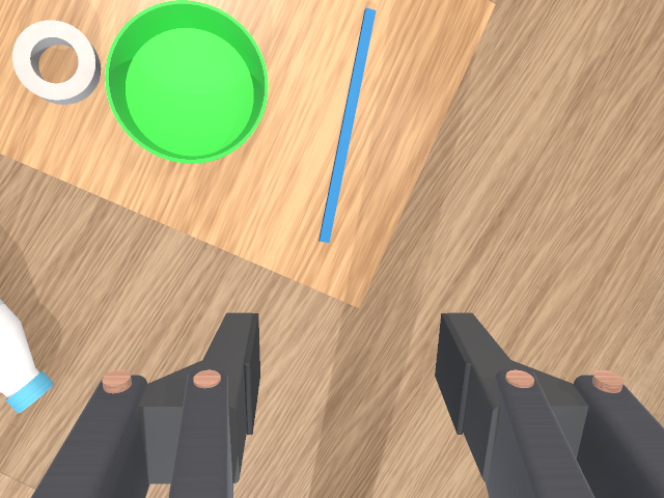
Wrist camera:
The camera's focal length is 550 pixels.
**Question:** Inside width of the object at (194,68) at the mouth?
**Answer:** 4.3 in.

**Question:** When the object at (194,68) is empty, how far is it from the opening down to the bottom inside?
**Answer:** 1.4 in.

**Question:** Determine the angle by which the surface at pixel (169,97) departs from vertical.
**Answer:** 90°.

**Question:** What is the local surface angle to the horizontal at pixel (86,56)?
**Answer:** 0°.

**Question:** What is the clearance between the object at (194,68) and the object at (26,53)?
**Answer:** 0.5 in.

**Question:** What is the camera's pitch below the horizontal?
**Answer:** 77°.

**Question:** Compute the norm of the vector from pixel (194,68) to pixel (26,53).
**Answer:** 4.6 in.

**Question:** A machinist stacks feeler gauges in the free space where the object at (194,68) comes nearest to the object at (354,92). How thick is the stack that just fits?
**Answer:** 2.7 in.

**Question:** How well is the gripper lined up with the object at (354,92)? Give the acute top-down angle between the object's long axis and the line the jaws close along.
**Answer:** 79°.

